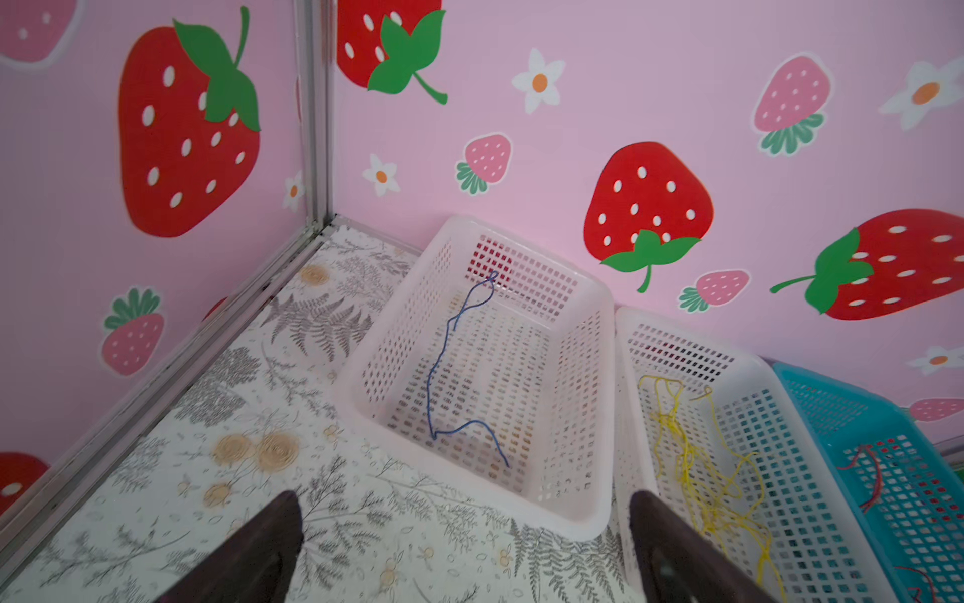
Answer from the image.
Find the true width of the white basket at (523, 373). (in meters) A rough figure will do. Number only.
0.27
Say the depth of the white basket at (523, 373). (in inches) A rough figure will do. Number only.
19
